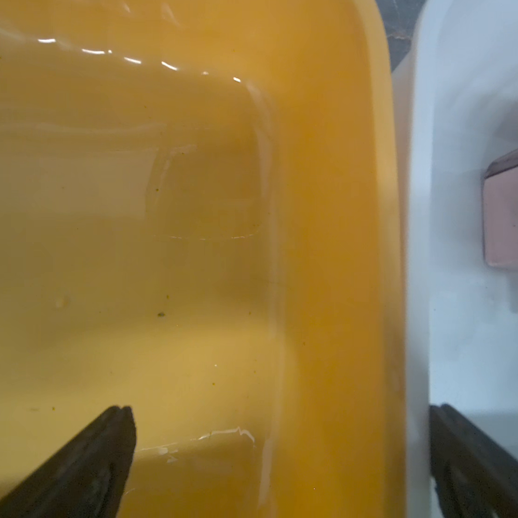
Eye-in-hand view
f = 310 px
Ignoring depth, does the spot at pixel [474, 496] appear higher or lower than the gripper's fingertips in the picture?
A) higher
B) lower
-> B
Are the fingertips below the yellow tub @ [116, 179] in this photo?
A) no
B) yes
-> B
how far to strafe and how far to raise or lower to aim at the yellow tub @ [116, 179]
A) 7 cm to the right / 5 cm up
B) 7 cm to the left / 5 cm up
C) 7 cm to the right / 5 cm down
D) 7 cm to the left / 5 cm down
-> B
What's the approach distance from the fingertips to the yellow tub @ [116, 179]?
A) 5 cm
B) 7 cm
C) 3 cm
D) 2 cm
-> B
